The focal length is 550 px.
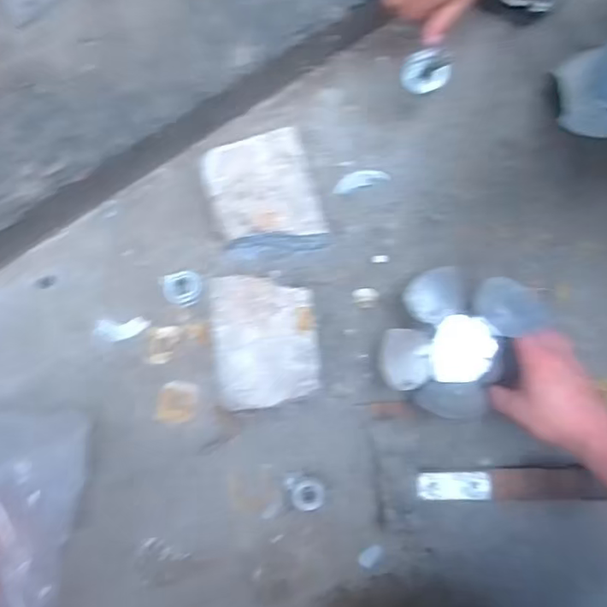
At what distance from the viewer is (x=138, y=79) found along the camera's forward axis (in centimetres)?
55.5

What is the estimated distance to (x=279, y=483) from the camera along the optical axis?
597 millimetres

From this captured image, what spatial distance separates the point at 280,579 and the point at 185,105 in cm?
50.9

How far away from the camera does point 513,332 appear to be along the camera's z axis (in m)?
0.537

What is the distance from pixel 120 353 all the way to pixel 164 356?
0.160 feet

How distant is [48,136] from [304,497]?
1.497ft

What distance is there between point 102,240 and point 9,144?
0.135m

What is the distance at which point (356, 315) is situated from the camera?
0.620m

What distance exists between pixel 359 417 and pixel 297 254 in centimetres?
19.4

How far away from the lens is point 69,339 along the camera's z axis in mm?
610

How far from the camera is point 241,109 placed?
2.113 ft

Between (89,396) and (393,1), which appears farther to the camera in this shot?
(89,396)

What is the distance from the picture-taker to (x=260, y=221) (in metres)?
0.575

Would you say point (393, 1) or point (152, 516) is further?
point (152, 516)

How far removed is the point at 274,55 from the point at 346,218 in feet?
0.619

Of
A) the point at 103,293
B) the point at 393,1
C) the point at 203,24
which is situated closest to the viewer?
the point at 393,1

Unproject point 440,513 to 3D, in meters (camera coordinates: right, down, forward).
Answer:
(0.149, 0.227, 0.597)

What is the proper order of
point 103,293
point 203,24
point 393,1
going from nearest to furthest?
point 393,1
point 203,24
point 103,293

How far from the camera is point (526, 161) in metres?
0.637

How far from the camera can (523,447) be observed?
23.72 inches

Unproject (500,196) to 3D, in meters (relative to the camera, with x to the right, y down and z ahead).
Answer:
(0.228, -0.124, 0.637)

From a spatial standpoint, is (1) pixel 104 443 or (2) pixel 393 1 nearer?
(2) pixel 393 1

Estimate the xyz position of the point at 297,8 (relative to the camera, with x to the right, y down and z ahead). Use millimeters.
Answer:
(-7, -297, 553)
